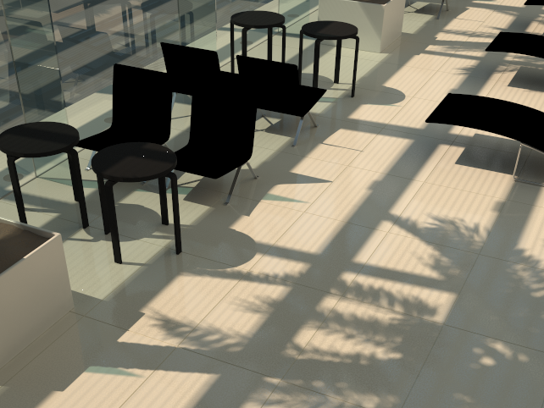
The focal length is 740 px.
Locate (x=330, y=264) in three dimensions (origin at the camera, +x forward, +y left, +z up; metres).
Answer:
(6.21, -0.49, -0.51)

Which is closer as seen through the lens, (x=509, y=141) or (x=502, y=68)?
(x=509, y=141)

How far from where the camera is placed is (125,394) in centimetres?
473

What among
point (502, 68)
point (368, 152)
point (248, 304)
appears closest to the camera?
point (248, 304)

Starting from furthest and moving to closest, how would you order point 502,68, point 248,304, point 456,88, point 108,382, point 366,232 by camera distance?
point 502,68 > point 456,88 > point 366,232 > point 248,304 > point 108,382

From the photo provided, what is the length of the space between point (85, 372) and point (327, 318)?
183cm

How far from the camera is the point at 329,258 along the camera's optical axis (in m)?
6.30

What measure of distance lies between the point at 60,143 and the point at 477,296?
3644 mm

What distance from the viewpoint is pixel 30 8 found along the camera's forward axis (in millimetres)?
6699

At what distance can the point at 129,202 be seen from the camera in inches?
281

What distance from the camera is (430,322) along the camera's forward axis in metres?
5.51

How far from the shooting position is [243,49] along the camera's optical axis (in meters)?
9.71

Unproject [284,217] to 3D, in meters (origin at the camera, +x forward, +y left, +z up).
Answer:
(6.92, -0.11, -0.13)

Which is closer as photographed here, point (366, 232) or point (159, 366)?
point (159, 366)

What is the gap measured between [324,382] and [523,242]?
2664 millimetres

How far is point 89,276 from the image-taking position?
5987 mm

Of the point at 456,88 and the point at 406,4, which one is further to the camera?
the point at 406,4

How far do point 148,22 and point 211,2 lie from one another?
0.80m

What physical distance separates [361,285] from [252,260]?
958mm

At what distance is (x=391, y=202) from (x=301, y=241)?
1162 millimetres

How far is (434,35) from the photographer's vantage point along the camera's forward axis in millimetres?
12132

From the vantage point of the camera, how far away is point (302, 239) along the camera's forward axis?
657cm

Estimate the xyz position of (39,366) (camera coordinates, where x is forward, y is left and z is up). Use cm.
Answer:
(498, 161, -111)
